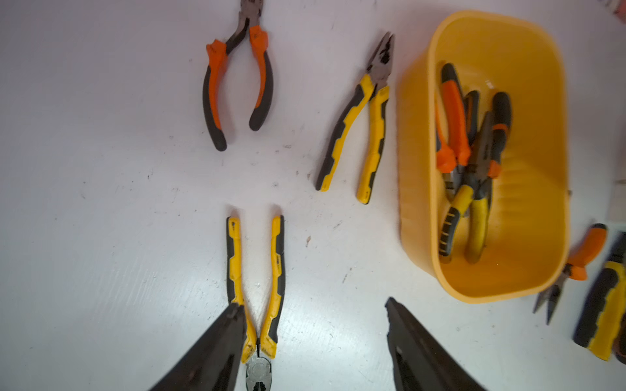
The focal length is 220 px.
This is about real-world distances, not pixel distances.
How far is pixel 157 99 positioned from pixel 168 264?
0.141m

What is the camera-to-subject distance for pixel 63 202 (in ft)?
0.598

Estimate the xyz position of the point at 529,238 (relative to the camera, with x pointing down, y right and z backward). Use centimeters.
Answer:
(5.0, 24.7, -25.0)

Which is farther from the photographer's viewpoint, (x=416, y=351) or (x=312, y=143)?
(x=312, y=143)

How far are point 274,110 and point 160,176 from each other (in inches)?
4.73

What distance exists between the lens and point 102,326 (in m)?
0.188

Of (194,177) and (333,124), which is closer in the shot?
(194,177)

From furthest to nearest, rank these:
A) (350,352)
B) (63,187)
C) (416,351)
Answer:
(350,352) > (63,187) > (416,351)

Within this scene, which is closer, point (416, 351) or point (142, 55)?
point (416, 351)

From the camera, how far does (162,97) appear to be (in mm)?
199

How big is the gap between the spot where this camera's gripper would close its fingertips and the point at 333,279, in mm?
145

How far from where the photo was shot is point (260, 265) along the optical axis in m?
0.218

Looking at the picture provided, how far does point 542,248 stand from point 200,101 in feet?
1.258

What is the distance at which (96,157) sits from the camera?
0.188 metres

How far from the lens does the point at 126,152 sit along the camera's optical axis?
19.2 centimetres

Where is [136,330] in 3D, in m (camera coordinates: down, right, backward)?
(0.115, -0.158, -0.194)

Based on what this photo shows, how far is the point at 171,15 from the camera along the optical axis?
0.201 m

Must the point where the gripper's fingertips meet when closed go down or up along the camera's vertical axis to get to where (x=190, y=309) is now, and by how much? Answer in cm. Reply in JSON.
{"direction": "down", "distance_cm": 5.2}

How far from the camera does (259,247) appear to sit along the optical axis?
0.713 feet

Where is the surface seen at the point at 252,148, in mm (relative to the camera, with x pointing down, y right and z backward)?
(-41, -60, -216)

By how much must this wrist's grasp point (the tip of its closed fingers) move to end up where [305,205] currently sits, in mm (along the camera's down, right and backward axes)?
(-38, -9, -132)

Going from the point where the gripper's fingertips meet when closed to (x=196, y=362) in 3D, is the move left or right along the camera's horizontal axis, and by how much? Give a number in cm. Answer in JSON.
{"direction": "left", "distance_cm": 3.4}

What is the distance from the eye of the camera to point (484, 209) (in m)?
0.252

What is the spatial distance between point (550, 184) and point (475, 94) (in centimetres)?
12.0

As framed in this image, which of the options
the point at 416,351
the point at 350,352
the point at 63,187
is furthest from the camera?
the point at 350,352

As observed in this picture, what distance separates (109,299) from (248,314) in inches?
4.66

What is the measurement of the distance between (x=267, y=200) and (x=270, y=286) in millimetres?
81
